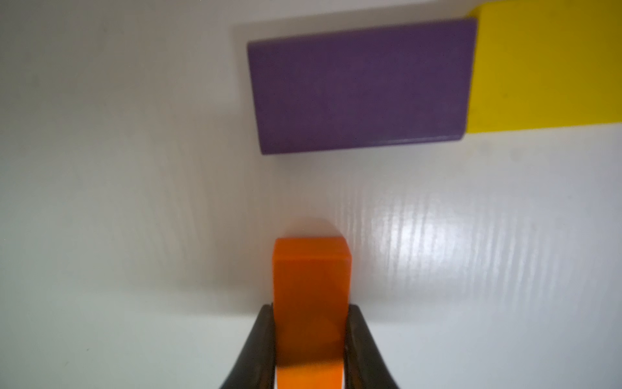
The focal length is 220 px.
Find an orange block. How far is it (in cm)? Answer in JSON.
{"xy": [312, 262], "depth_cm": 7.3}
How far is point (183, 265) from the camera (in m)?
0.10
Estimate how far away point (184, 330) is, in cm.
10.8
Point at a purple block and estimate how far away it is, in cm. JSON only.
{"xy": [374, 87], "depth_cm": 5.9}
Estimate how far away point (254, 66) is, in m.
0.06
